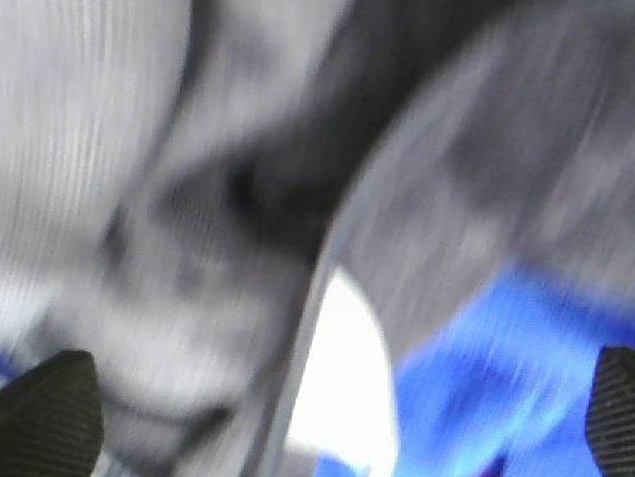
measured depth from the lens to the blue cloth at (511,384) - 16 centimeters
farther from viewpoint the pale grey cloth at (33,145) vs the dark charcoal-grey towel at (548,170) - the dark charcoal-grey towel
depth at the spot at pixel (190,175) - 15 centimeters
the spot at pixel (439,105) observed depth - 12 centimeters
